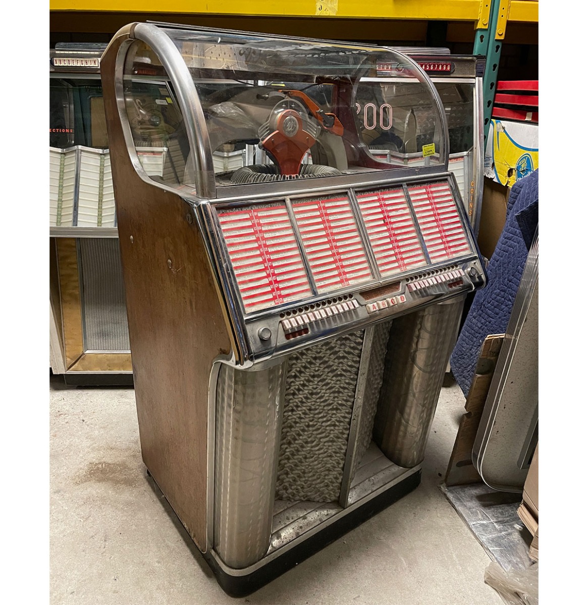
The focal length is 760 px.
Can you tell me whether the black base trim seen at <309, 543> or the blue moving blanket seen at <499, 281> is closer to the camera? The black base trim.
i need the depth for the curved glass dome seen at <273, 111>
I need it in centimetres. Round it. Around 197 centimetres.
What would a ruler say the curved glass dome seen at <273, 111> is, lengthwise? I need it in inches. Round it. Around 33 inches.
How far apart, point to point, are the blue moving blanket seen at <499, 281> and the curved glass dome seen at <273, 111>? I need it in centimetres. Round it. Around 102 centimetres.
